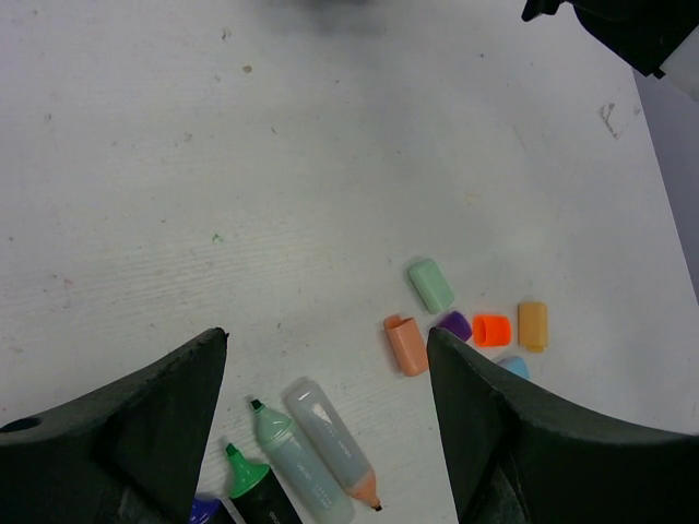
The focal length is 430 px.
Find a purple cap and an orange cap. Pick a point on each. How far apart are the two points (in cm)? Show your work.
Purple cap: at (454, 322), depth ≈ 34.0 cm
Orange cap: at (492, 328), depth ≈ 35.6 cm
Difference in the image plane ≈ 3.5 cm
Depth difference = 35.6 - 34.0 = 1.6 cm
Straight-line distance = √(difference in the image plane² + depth difference²) = √(3.5² + 1.6²) = 3.8 cm
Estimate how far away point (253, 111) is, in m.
0.298
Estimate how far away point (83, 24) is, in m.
0.254
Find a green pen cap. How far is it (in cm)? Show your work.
Pixel: (248, 474)
Edge pixels: (233, 470), (269, 468)
Apparent size = √((269 - 233)² + (470 - 468)²) = 36 px
Actual size ≈ 2.1 cm
Distance from the camera = focal length × actual size / apparent size = 430 × 2.1 / 36 = 25.1 cm
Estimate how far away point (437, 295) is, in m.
0.329
